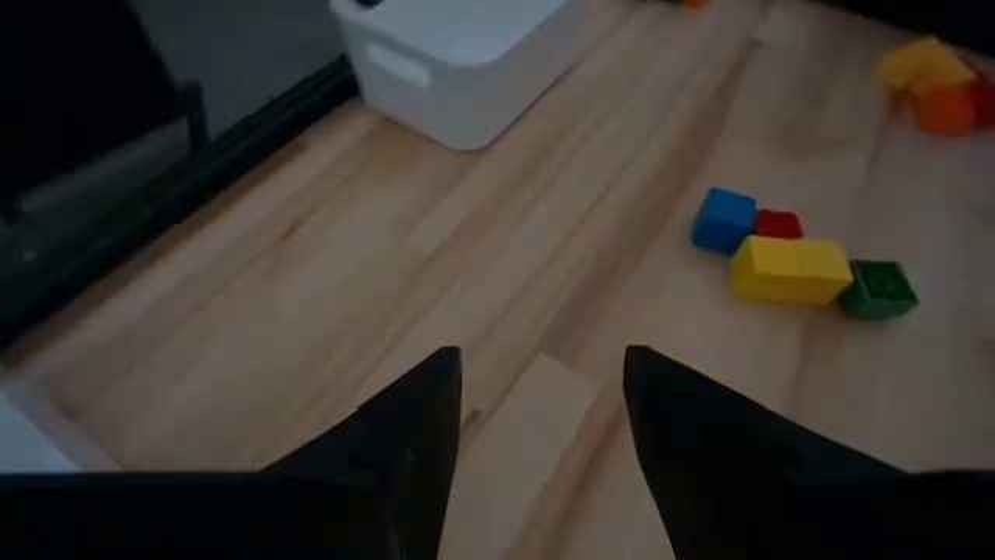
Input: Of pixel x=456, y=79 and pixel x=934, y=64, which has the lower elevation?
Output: pixel x=934, y=64
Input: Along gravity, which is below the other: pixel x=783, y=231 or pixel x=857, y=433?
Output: pixel x=857, y=433
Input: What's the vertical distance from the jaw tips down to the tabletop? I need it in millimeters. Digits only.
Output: 172
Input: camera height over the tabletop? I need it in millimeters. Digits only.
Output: 274
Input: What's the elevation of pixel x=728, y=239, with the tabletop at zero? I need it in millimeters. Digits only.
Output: 16
